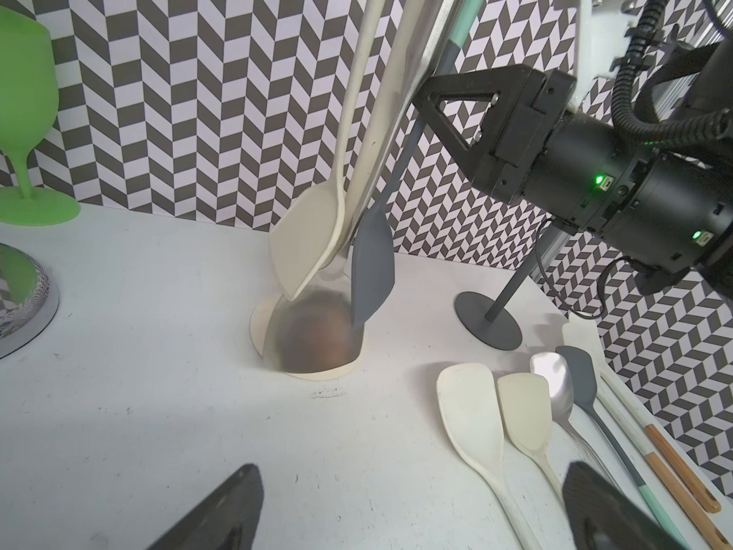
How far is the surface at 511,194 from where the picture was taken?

18.6 cm.

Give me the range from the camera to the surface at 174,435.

26.4 cm.

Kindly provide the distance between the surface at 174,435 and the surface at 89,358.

10.6 cm.

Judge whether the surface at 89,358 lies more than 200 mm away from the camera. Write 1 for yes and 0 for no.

1

